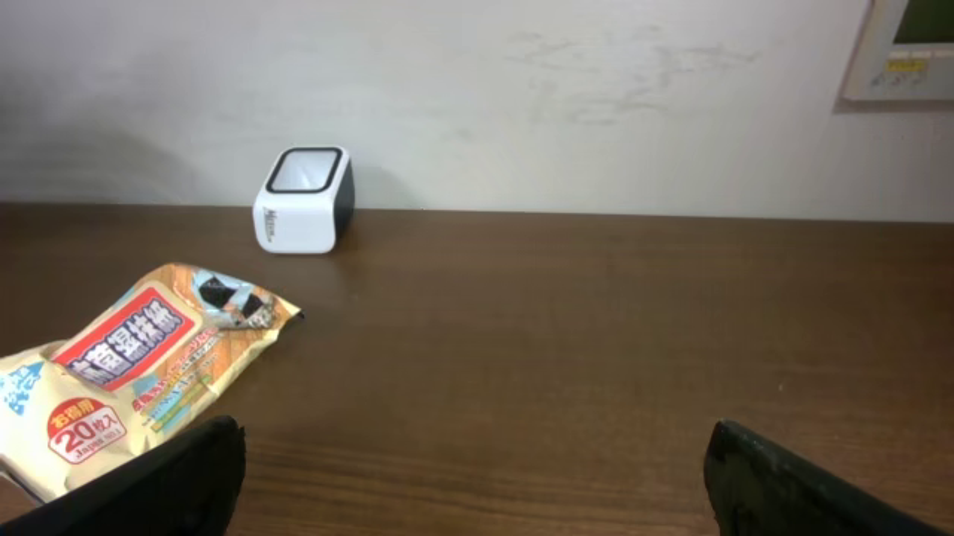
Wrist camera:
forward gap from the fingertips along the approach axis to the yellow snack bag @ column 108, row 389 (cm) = 16.8
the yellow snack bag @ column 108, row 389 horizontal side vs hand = left
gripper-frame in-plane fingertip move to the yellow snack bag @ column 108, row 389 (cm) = 23.0 to the left, then 12.4 down
